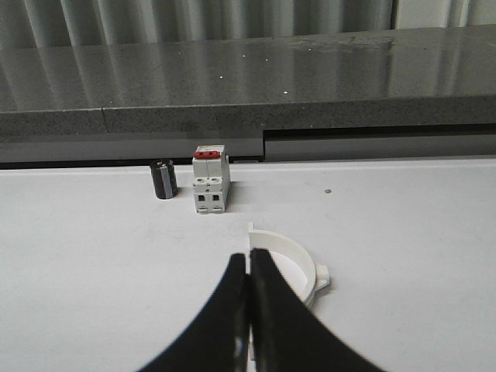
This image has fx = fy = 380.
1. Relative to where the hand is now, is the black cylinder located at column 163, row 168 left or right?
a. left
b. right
a. left
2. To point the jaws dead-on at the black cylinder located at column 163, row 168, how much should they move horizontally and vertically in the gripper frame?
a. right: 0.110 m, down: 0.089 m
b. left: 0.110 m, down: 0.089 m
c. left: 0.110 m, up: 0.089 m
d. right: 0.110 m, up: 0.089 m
b. left: 0.110 m, down: 0.089 m
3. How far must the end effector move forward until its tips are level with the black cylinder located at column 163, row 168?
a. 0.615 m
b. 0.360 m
b. 0.360 m
